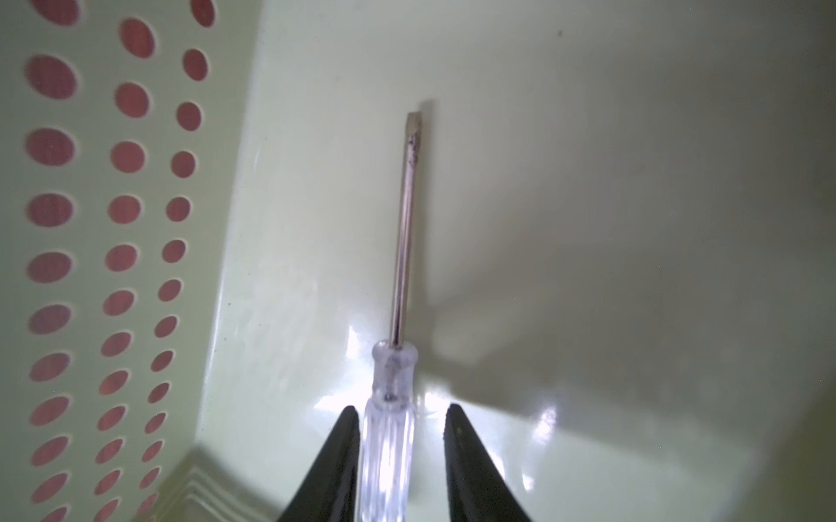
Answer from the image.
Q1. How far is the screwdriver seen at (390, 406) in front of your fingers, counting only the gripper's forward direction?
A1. About 8 mm

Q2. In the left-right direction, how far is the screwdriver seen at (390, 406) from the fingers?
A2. 7 mm to the left

